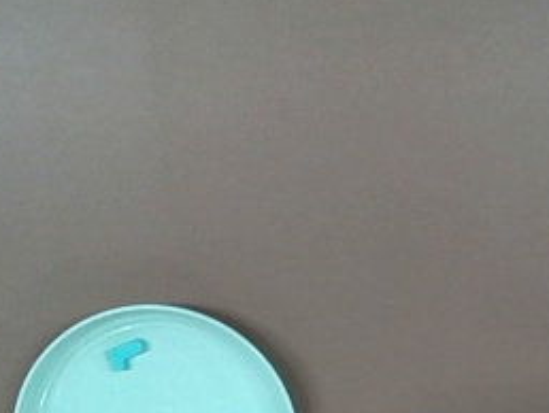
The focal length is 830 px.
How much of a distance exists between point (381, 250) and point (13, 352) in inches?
10.62

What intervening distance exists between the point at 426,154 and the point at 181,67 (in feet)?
0.57

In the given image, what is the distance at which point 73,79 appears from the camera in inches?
22.34

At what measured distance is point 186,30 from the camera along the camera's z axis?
0.56m

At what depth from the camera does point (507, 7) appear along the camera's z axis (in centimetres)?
54.3

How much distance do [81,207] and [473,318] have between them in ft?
0.92

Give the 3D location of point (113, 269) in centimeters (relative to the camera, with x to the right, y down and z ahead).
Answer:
(-11.1, 4.4, 57.6)

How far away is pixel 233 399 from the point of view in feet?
1.87

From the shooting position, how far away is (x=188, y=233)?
0.57 m

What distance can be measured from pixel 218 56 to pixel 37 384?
255 mm

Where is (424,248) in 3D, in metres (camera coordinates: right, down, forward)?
(0.103, 0.029, 0.560)

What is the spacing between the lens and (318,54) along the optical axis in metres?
0.56

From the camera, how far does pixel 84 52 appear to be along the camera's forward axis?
566 millimetres

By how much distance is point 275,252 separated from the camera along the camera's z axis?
0.57m

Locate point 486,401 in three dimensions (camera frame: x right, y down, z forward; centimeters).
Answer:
(14.9, 13.7, 56.5)

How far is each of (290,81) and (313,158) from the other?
53 millimetres

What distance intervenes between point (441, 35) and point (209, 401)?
0.29m

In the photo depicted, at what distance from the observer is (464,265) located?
0.56m
